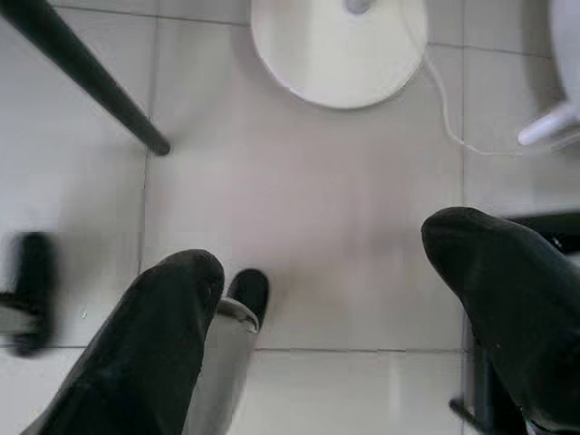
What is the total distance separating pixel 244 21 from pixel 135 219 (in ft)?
1.35

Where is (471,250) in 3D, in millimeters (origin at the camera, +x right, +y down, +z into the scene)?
(40, 9, 82)

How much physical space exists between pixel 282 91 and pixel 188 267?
630 mm

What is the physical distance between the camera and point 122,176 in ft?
2.05

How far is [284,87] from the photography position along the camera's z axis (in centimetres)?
66.1

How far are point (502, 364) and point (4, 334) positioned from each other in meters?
0.71

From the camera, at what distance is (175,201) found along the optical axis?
0.63 m

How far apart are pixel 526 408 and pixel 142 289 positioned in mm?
77

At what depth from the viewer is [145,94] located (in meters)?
0.64

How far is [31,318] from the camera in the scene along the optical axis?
0.58 meters

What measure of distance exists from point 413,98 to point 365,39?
0.15 m

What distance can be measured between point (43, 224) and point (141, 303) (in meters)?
0.65

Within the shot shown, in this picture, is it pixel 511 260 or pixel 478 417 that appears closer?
pixel 511 260

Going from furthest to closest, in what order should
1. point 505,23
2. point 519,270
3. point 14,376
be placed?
point 505,23 → point 14,376 → point 519,270

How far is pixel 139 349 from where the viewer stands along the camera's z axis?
62mm

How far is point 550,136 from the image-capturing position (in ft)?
2.51

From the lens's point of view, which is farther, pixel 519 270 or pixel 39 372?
pixel 39 372

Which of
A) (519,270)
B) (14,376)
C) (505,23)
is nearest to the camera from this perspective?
(519,270)

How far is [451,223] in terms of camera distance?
91 mm

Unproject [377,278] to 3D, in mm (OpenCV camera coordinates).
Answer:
(156, 119, 662)

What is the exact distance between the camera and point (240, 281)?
0.62 metres

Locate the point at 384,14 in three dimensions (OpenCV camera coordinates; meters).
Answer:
(0.171, -0.363, 0.669)
